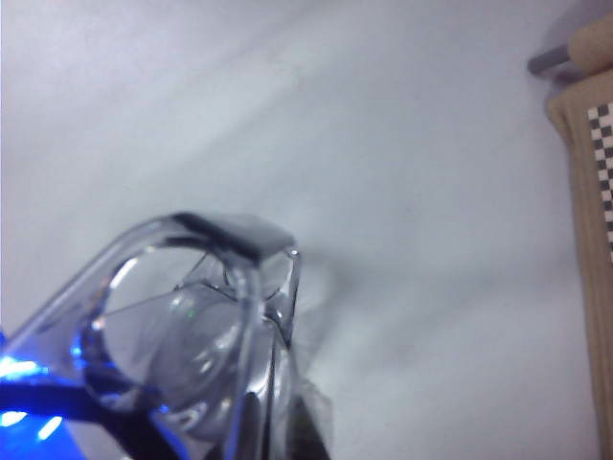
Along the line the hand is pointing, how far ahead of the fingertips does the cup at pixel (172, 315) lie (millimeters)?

58 millimeters

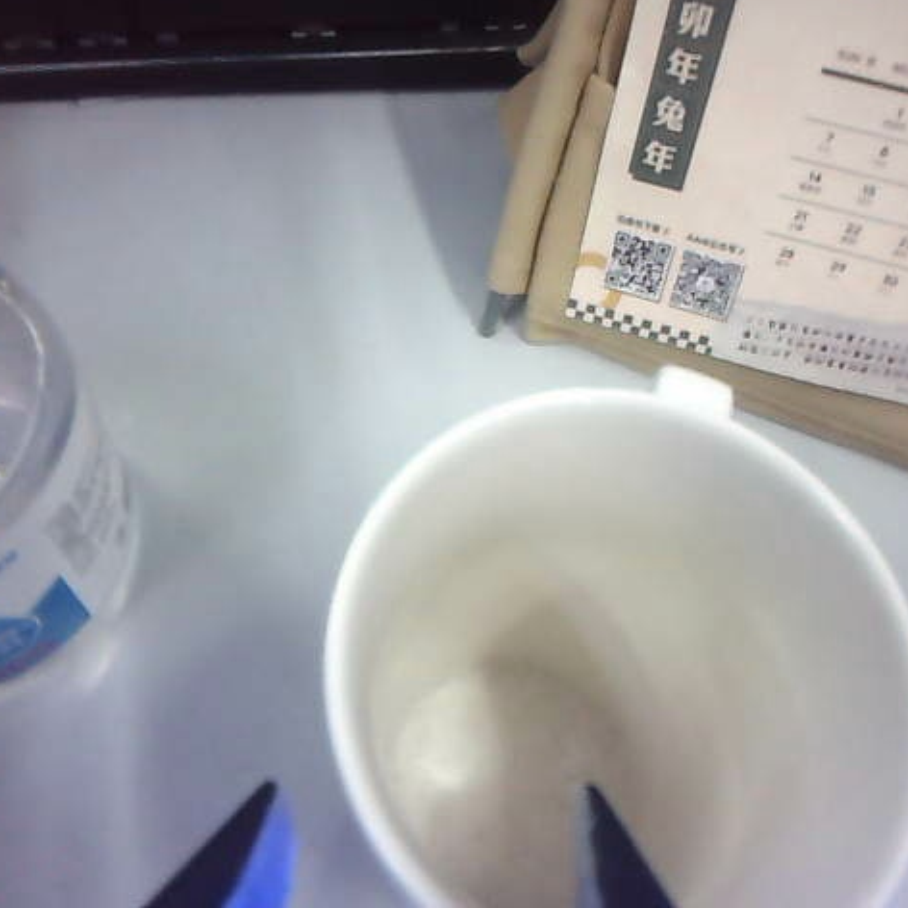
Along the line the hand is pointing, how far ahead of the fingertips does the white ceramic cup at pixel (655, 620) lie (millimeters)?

78 millimeters

